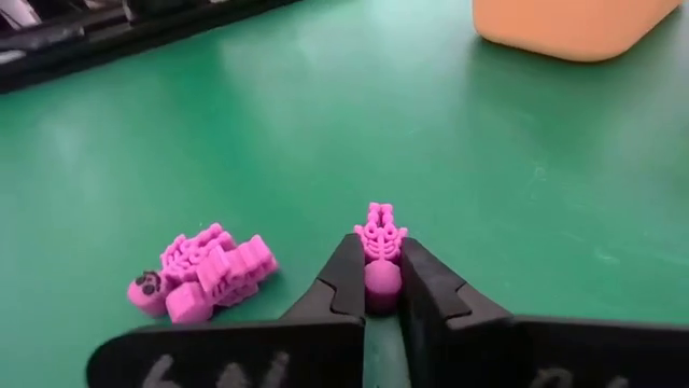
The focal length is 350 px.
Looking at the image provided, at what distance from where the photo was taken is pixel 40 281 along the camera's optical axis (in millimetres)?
127

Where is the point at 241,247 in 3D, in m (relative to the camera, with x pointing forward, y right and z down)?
(0.108, -0.032, 0.016)

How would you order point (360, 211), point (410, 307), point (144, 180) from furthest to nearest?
1. point (144, 180)
2. point (360, 211)
3. point (410, 307)

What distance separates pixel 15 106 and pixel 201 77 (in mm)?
133

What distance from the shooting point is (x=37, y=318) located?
0.381 feet

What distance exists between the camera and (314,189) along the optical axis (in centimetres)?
14.0

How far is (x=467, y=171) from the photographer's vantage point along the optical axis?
0.134 m

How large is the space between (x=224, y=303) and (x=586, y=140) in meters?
0.145

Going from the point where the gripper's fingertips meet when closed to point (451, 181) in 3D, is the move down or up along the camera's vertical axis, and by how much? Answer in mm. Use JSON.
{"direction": "up", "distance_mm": 23}

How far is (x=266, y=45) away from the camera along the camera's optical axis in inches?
9.62

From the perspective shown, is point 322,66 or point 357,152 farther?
point 322,66

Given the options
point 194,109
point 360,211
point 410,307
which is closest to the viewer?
point 410,307

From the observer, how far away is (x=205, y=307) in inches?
3.95

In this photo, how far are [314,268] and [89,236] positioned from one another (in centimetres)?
9.7

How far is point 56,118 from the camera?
8.50 inches

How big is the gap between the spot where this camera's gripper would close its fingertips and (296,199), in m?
0.044

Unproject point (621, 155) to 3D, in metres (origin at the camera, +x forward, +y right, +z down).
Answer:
(0.129, 0.103, -0.014)

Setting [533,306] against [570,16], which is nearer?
[533,306]

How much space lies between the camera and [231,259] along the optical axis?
0.347 ft

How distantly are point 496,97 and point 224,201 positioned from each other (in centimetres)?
13.2

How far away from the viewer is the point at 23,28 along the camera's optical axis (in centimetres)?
27.6

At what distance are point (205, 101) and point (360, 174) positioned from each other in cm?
11.5

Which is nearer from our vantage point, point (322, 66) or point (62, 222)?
point (62, 222)

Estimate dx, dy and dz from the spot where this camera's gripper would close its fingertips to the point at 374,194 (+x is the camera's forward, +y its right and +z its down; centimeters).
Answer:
(2.4, 0.0, -1.9)

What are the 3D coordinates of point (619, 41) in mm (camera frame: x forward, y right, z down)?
(164, 129, -72)

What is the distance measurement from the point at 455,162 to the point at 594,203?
4.8 cm

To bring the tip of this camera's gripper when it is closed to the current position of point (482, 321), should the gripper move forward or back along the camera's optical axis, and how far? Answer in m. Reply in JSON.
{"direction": "back", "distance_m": 0.050}
